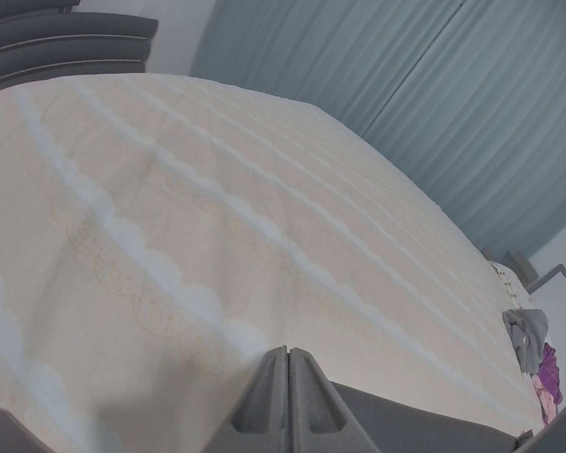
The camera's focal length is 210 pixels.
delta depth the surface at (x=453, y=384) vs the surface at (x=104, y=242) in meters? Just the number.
0.044

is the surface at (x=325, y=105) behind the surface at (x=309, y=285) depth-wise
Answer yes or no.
yes

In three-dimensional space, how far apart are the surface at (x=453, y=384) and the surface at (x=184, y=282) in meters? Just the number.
0.259

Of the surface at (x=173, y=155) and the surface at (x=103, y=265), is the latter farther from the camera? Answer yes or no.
no

